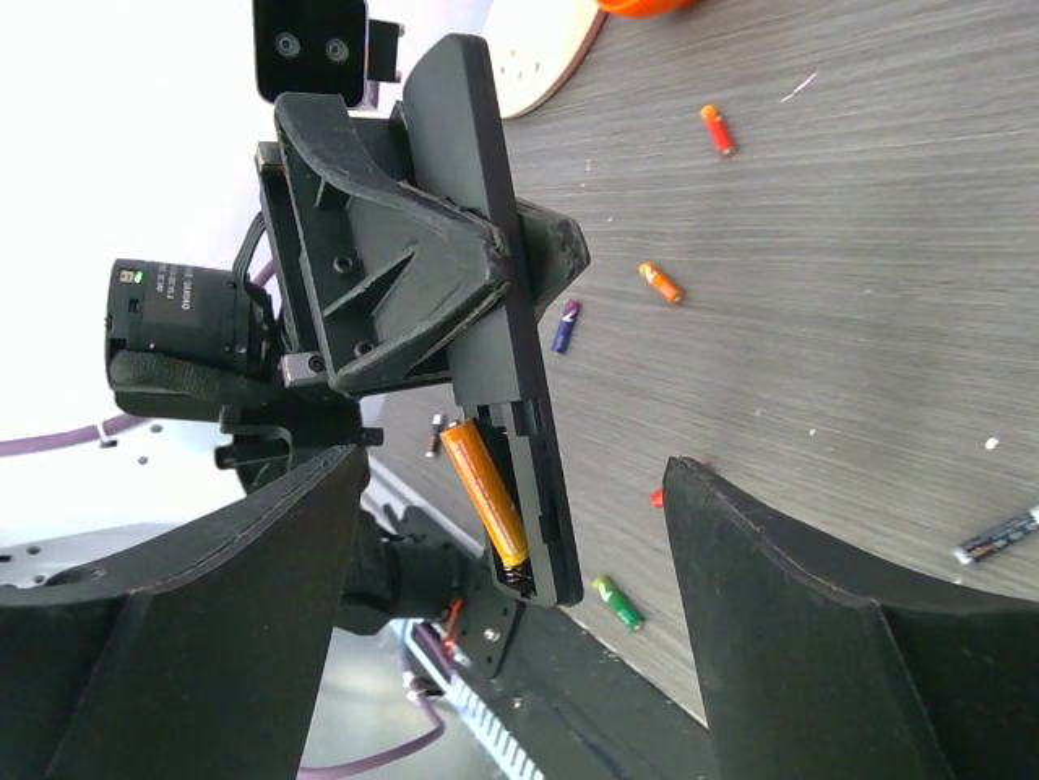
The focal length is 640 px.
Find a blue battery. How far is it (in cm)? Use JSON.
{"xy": [572, 309], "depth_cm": 50.2}
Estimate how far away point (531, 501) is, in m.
0.163
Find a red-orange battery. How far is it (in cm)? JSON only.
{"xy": [716, 125], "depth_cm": 41.8}
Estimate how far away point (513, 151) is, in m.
0.629
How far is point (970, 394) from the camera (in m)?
0.282
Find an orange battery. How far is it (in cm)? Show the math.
Position in the image: (466, 450)
Edges: (454, 424), (522, 564)
Size in the image = √((522 - 454)² + (564 - 424)²) = 156 px
Actual size ≈ 4.2 cm
Distance = focal length × actual size / size in the image = 640 × 4.2 / 156 = 17.2 cm
